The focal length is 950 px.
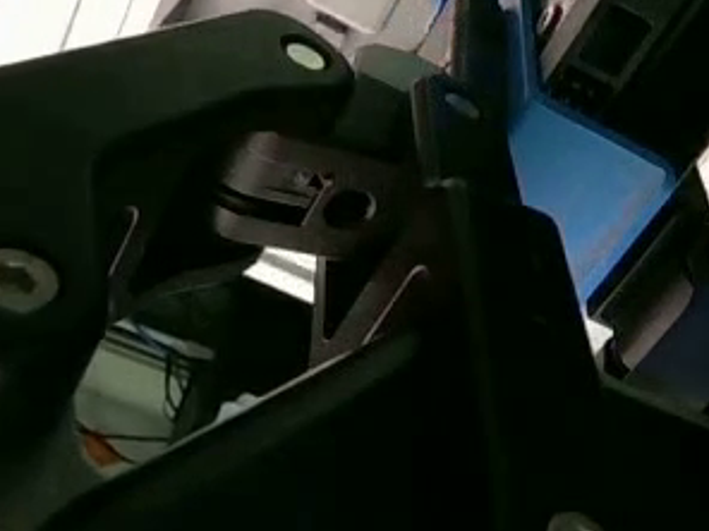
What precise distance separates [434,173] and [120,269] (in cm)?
3.4

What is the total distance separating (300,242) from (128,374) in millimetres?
1502

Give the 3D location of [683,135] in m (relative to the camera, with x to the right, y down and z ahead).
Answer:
(0.049, -0.019, 0.135)

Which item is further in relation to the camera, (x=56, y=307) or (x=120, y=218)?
(x=120, y=218)

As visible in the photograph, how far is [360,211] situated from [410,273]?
20mm

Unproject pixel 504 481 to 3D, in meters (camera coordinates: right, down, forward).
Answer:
(0.011, 0.016, 0.071)

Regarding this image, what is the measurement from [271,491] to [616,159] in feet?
0.263

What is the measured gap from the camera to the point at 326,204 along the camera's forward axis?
0.373ft

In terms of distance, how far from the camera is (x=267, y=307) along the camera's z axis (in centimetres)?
155.6

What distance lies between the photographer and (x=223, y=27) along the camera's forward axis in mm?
110

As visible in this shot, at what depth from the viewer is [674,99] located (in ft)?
0.434

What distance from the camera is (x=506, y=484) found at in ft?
0.232

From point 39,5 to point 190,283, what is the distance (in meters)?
0.425

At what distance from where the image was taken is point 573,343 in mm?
86

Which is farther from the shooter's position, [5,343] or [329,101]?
[329,101]

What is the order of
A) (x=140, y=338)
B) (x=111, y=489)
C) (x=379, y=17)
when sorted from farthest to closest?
(x=140, y=338)
(x=379, y=17)
(x=111, y=489)

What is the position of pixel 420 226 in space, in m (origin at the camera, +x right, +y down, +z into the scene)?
(0.007, -0.004, 0.101)

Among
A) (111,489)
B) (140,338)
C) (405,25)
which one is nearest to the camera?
(111,489)

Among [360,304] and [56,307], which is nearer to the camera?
[56,307]

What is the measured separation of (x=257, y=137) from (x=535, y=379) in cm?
4.4

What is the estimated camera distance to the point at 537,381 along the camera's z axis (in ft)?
0.264

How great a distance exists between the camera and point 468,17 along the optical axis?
149 mm

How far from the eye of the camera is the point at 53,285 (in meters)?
0.076
